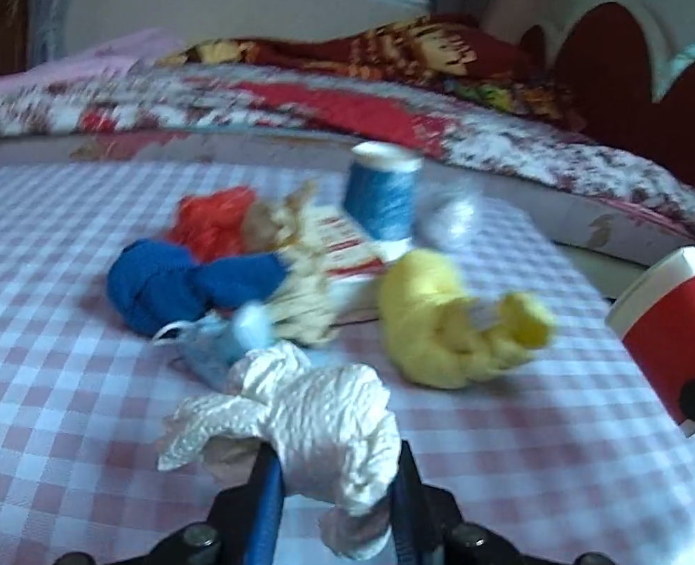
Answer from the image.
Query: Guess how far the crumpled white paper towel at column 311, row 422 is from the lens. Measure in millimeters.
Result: about 110 mm
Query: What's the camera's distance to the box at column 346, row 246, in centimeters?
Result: about 29 cm
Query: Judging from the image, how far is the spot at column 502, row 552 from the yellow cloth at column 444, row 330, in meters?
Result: about 0.15 m
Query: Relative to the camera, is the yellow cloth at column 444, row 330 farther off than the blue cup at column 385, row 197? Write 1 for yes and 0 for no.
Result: 0
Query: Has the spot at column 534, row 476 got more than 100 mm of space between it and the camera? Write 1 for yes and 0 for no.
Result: 1
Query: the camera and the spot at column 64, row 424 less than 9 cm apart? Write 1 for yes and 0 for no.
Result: 0
